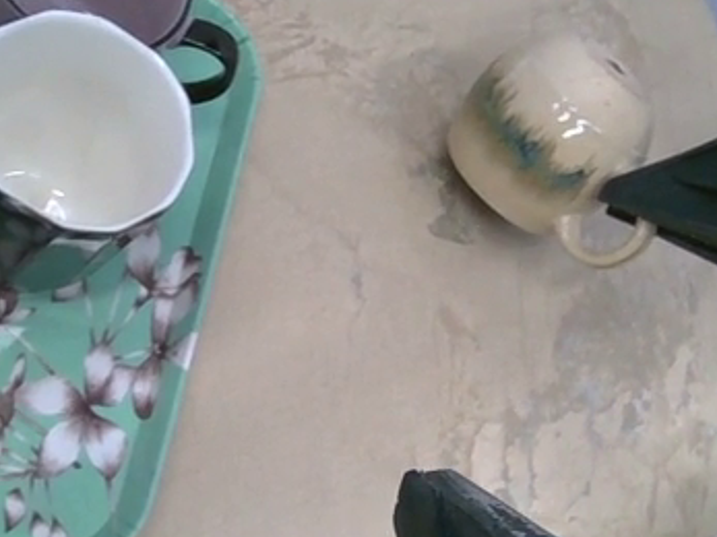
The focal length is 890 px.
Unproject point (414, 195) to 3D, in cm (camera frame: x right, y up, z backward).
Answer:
(3.1, 4.2, -53.8)

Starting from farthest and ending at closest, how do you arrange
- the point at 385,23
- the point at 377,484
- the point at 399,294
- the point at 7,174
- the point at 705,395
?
1. the point at 705,395
2. the point at 385,23
3. the point at 399,294
4. the point at 377,484
5. the point at 7,174

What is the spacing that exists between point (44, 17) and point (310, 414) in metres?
0.24

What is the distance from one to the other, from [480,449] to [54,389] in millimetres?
245

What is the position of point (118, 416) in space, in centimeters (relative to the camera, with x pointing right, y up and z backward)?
(-11.0, -6.7, -39.2)

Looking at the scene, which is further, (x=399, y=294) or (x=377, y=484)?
(x=399, y=294)

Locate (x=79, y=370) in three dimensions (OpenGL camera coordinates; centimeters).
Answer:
(-12.7, -4.6, -38.9)

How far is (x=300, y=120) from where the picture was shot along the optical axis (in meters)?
0.51

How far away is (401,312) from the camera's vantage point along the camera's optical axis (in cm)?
50.6

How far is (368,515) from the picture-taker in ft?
1.49

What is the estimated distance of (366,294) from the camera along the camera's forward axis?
49.7 centimetres

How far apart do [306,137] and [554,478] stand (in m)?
0.24

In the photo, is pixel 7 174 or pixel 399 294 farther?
pixel 399 294

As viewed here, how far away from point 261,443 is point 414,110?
0.772 ft

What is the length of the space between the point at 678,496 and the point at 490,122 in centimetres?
27.2

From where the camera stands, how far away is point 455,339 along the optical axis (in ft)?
1.71

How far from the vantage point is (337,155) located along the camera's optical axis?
515mm

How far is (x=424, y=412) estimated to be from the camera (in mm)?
494

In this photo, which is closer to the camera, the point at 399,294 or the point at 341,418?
the point at 341,418

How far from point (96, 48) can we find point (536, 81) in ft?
0.83

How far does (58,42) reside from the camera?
308mm

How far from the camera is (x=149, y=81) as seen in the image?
1.058 feet

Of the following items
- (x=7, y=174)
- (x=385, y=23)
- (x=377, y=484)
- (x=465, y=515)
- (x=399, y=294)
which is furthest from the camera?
(x=385, y=23)
